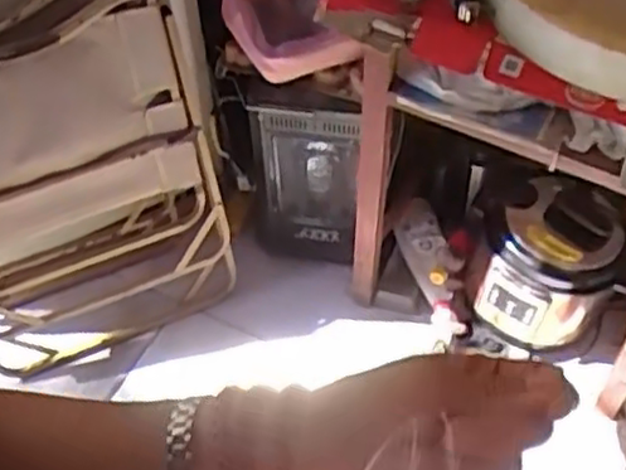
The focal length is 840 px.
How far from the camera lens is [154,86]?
1508mm

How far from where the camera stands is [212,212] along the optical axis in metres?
1.690

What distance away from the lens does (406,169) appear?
176.5cm

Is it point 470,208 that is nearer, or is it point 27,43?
point 27,43

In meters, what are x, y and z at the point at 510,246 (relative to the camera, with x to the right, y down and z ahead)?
(0.355, 0.020, 1.526)

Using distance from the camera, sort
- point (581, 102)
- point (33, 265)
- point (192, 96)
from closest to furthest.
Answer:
point (581, 102) → point (192, 96) → point (33, 265)

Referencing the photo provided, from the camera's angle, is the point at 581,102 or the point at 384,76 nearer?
the point at 581,102

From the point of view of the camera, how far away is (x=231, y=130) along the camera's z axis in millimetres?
1883

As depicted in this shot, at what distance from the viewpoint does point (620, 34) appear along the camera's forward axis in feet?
3.304

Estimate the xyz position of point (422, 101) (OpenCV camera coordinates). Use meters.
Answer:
(0.169, -0.206, 1.296)

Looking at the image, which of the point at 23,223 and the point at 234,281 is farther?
the point at 234,281

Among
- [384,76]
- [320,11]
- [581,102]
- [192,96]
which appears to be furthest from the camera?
[192,96]

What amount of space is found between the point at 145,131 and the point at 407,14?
1.975 ft

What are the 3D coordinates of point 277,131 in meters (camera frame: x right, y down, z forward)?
(-0.068, -0.199, 1.615)

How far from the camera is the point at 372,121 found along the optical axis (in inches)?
59.93

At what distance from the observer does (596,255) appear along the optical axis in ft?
4.858

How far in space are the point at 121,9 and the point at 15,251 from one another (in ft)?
1.855

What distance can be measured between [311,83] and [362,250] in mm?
344

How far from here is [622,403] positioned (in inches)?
59.84

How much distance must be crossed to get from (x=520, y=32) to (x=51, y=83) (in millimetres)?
817

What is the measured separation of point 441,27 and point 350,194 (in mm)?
600

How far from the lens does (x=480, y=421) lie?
1.115 ft

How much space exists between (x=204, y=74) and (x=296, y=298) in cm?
50.7
